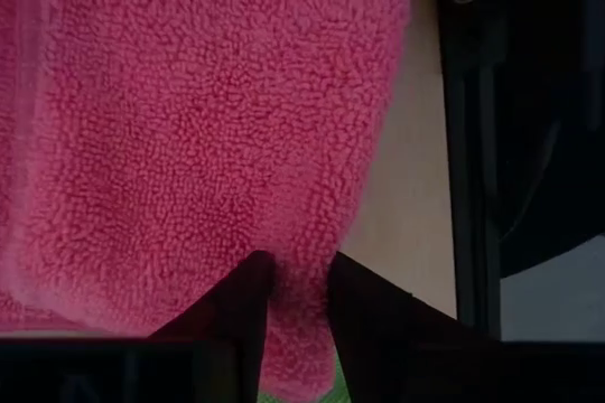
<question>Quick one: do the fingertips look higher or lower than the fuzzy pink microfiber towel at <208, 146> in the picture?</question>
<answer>lower</answer>
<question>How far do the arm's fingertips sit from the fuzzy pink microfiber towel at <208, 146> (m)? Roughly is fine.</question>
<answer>0.05</answer>
